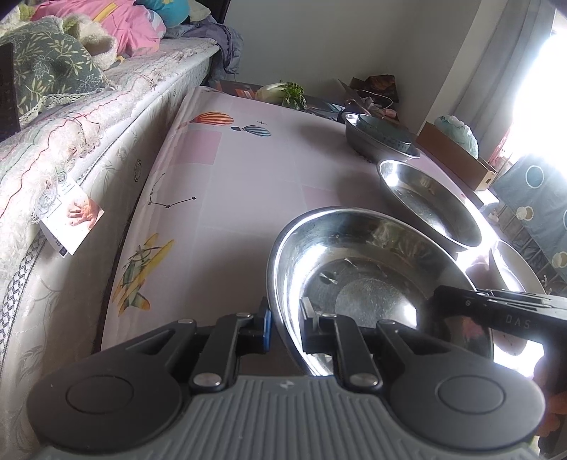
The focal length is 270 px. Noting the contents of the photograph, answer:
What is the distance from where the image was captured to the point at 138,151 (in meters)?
0.417

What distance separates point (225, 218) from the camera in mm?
232

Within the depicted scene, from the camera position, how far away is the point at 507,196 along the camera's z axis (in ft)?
6.010

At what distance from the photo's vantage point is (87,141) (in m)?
0.183

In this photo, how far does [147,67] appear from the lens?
37.2 cm

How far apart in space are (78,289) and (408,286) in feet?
1.135

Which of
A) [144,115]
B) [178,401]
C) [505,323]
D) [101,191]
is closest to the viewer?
[178,401]

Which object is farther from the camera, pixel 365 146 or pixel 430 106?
pixel 430 106

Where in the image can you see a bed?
[53,149]

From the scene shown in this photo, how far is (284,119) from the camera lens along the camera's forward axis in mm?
467

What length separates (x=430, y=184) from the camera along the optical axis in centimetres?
40.4

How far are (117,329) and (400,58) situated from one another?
218.1 centimetres

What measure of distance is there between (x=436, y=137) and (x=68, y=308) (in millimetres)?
1339

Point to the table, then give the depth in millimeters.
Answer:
(230,198), 253 millimeters

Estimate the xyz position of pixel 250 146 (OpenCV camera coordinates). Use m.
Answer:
(-0.048, -0.132, 0.345)

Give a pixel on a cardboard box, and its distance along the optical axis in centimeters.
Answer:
(457, 156), 94.1 centimeters

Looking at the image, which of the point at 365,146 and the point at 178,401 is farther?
the point at 365,146

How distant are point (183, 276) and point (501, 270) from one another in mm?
451

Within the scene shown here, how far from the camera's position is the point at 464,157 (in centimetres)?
91.6

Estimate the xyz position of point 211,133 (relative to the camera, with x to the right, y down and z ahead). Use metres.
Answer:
(-0.106, -0.156, 0.344)
